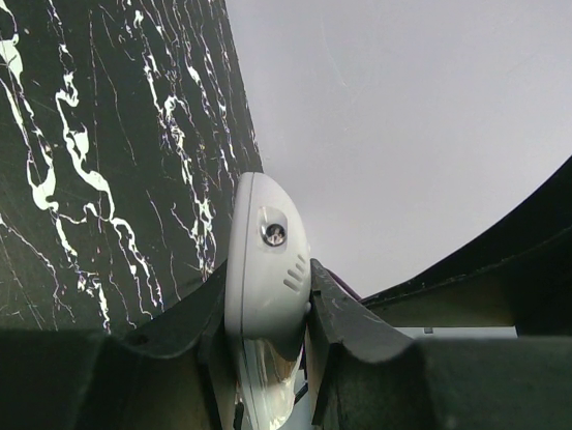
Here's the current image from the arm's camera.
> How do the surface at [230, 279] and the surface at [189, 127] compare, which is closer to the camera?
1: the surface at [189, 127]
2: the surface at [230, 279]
2
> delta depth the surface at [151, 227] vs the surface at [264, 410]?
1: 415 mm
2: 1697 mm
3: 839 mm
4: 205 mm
4
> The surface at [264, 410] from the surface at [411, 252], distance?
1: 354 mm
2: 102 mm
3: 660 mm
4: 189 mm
3
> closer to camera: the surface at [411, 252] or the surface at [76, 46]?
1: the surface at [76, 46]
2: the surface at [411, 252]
1
